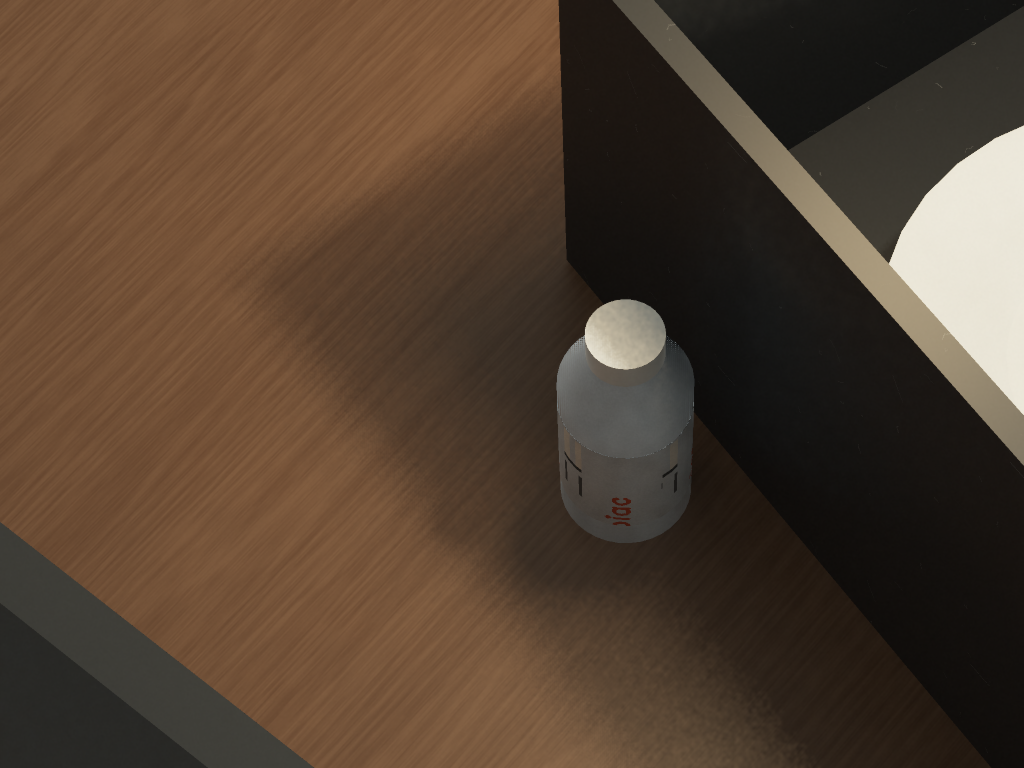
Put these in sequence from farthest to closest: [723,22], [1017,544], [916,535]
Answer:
[723,22] > [916,535] > [1017,544]

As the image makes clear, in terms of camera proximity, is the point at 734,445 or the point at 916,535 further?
the point at 734,445

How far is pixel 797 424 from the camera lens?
4.328 feet

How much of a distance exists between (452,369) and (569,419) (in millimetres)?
117

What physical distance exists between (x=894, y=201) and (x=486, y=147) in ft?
0.57

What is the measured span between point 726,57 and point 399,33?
189 mm

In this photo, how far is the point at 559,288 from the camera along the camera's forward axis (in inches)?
57.06

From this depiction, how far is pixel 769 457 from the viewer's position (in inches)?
53.82

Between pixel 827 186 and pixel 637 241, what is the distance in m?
0.13

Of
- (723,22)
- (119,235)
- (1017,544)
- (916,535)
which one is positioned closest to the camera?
(1017,544)

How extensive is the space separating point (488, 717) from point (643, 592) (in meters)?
0.08

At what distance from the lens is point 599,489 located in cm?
135.5

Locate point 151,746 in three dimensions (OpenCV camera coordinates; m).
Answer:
(-0.110, 0.110, 1.071)

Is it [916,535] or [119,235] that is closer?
[916,535]

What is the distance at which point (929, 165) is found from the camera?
146.9 cm

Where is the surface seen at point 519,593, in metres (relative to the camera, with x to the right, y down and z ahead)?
(0.003, 0.082, 1.380)

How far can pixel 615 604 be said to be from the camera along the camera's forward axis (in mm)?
1377

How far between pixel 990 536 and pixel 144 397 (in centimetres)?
38.5

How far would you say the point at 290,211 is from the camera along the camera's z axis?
57.94 inches

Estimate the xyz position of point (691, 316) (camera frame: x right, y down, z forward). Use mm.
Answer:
(69, -26, 1358)

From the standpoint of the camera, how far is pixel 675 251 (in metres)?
1.33

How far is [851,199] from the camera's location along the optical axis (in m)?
1.46
